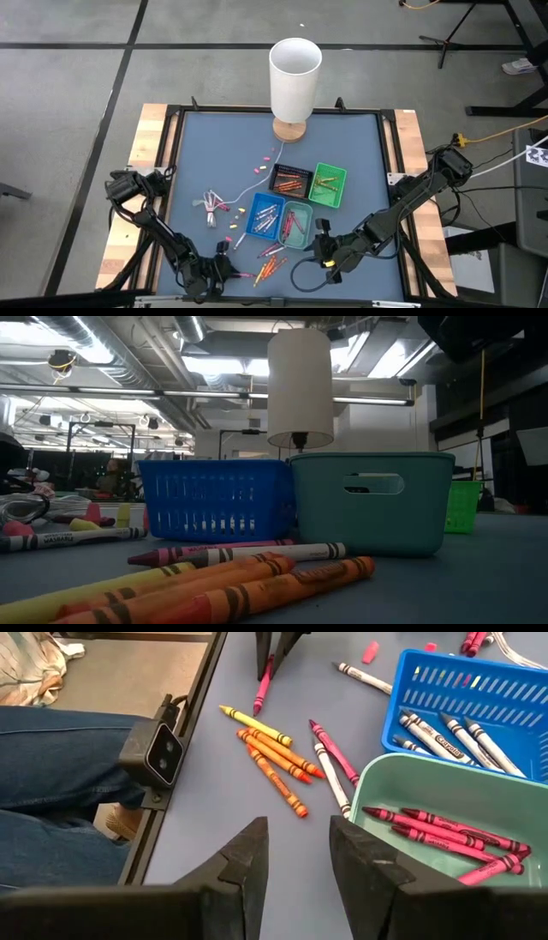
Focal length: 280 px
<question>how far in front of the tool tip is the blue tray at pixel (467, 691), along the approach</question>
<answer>171 millimeters</answer>
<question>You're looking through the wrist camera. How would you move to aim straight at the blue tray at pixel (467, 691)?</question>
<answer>Right by 165 millimeters, up by 48 millimeters</answer>
